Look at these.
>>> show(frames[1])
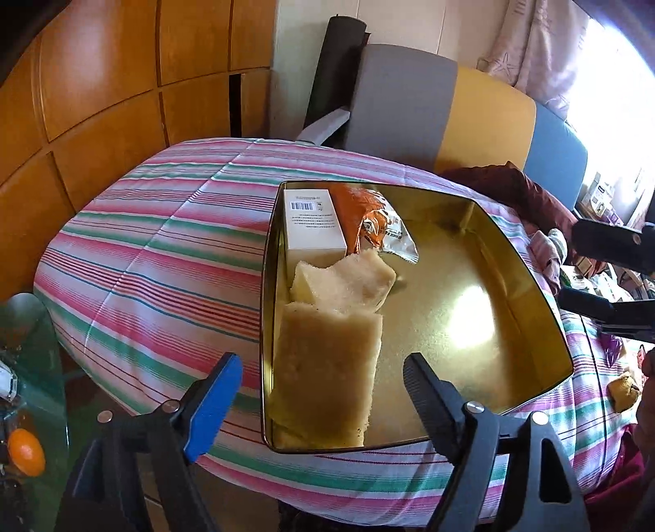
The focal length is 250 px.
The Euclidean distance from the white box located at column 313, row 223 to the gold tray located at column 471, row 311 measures 7 inches.
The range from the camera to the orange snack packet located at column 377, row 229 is 9 inches.
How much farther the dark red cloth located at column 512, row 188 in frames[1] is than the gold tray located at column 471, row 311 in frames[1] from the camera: 8 inches.
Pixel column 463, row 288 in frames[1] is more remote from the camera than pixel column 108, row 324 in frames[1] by 3 inches.
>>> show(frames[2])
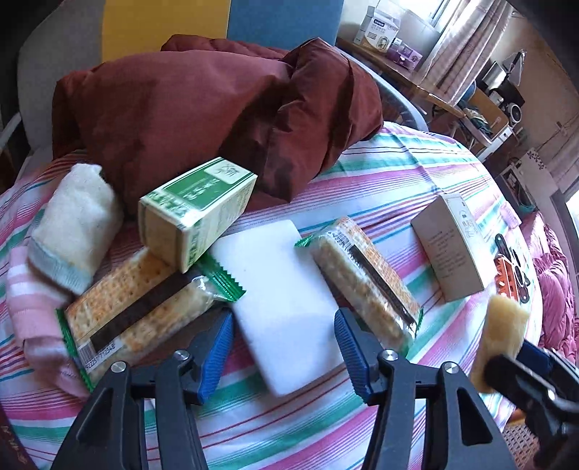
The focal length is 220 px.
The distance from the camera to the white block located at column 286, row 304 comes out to 5 inches.
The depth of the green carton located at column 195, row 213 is 3 inches.
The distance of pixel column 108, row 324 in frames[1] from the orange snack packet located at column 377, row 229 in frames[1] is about 11 inches.
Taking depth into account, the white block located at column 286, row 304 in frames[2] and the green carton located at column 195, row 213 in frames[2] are 3 inches apart.
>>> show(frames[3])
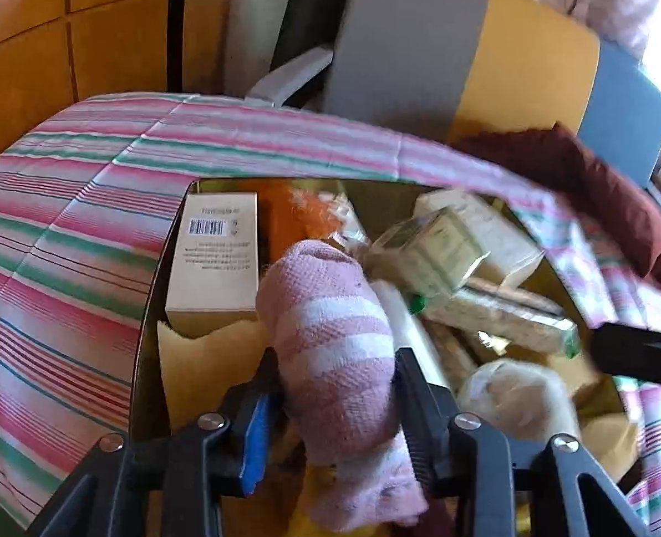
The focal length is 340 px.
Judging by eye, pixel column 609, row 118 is 27 inches from the camera.
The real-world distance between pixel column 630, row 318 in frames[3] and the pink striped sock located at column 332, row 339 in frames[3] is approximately 15 inches.
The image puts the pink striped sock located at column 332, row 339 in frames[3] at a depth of 4 inches.
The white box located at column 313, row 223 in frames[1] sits 9 inches from the camera.
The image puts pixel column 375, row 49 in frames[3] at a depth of 30 inches.
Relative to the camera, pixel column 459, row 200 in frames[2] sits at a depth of 7 inches.
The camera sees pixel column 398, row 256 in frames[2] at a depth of 7 inches.
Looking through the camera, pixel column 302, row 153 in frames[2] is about 6 inches away.
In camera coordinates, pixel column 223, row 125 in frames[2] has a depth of 5 inches.
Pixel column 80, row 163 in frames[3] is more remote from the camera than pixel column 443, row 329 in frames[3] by 5 inches.
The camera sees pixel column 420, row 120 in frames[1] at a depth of 29 inches.
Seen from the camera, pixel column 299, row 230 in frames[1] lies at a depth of 8 inches.
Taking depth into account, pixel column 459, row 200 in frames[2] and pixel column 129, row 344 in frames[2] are 11 inches apart.
